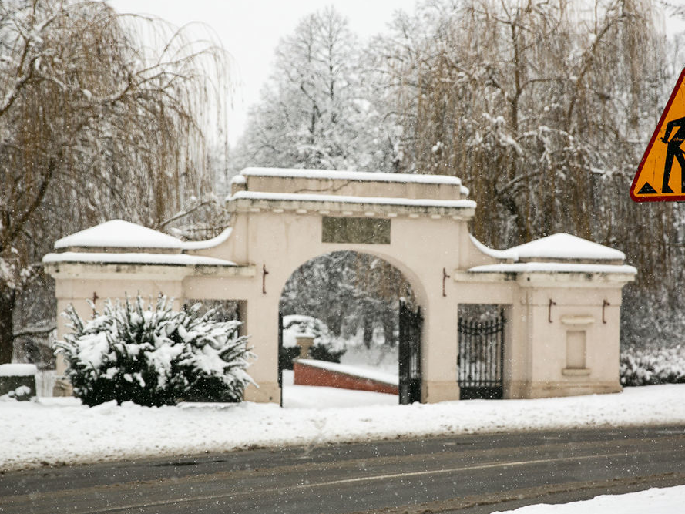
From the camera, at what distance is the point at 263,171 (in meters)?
16.8

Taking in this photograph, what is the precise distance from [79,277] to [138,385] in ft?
9.71

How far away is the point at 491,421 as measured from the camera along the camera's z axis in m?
14.5

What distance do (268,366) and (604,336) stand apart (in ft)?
23.8

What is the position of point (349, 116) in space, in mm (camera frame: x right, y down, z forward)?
(315, -6251, 37312)

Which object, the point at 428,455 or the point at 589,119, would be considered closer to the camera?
the point at 428,455

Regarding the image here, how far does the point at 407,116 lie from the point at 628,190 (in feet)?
20.5

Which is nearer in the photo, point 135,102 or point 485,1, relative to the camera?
point 135,102

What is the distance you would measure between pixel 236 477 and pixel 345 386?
54.0 ft

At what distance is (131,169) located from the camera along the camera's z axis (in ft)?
60.5

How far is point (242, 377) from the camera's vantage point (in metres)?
14.2

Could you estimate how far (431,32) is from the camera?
3183 centimetres

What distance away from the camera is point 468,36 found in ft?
71.0

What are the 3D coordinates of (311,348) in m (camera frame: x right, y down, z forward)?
(-1.25, 3.74, 33.90)

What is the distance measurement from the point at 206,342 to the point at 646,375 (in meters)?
11.0

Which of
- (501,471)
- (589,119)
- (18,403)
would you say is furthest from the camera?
(589,119)

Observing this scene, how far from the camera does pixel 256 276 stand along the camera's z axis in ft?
54.6

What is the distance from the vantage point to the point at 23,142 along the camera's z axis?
55.5 ft

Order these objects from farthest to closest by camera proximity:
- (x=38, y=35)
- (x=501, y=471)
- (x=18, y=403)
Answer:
(x=38, y=35) > (x=18, y=403) > (x=501, y=471)

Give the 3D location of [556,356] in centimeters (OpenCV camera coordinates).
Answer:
(453, 210, 1746)

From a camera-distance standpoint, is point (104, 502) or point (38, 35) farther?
point (38, 35)

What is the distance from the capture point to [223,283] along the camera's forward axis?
1653 cm

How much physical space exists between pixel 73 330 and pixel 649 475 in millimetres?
9860
